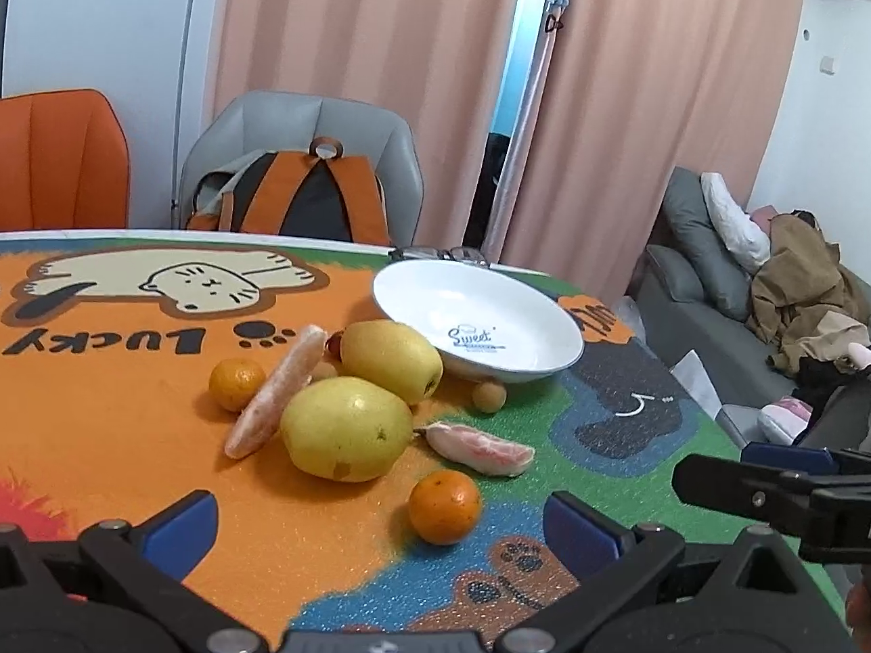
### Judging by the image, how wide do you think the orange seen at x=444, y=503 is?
43 millimeters

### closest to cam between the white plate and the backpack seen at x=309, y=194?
the white plate

